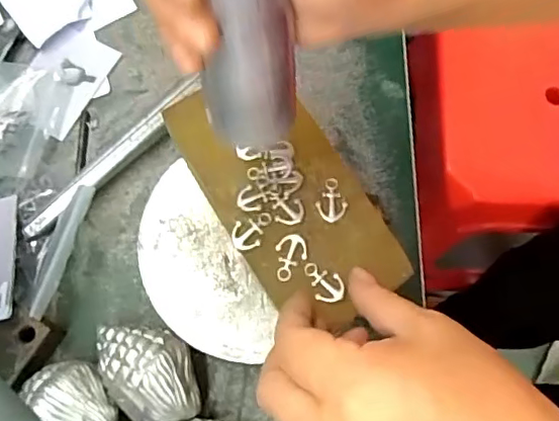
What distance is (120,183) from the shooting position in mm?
371

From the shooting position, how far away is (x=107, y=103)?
1.277 ft

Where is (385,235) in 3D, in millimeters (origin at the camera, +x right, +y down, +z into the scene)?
(56, 13, 295)

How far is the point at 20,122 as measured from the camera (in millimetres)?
381

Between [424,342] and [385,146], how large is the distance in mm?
179

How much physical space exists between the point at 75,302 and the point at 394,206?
0.688 ft

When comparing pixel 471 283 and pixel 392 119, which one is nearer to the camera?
pixel 392 119

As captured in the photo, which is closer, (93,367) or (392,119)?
(93,367)

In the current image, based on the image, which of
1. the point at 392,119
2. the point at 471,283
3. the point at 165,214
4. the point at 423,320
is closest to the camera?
the point at 423,320

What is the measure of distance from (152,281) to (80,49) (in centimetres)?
18.5

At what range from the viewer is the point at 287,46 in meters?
0.21

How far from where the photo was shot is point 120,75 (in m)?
0.40

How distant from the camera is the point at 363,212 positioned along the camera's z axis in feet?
0.98

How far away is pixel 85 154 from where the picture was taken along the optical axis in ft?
1.24

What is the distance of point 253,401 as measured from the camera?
1.089 ft

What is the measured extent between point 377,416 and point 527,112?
1.900ft

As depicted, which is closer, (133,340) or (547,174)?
(133,340)

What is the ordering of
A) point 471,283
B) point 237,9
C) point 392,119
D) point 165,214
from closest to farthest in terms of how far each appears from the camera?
point 237,9, point 165,214, point 392,119, point 471,283

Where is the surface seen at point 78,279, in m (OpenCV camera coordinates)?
(-0.125, 0.043, 0.354)

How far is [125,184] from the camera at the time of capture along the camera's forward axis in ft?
1.22

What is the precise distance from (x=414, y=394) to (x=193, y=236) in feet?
0.55

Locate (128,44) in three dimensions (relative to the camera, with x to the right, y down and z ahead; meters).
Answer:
(-0.107, -0.118, 0.402)

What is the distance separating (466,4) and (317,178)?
0.373ft
